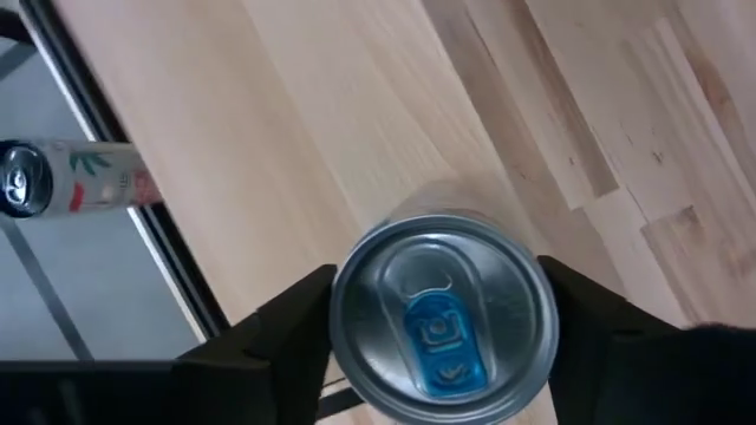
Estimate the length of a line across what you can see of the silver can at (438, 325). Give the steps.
Real size: about 5.5 cm
Edge pixels: (358, 394), (527, 251)
Size in pixels = sqrt((527 - 358)^2 + (394 - 251)^2) = 221 px
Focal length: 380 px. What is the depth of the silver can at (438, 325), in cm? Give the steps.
Depth = focal length * real size / size in pixels = 380 * 5.5 / 221 = 9.5 cm
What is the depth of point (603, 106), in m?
0.33
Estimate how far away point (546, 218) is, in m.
0.35
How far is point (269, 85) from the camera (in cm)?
22.4
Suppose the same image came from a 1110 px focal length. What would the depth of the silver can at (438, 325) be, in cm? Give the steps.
Depth = focal length * real size / size in pixels = 1110 * 5.5 / 221 = 27.6 cm
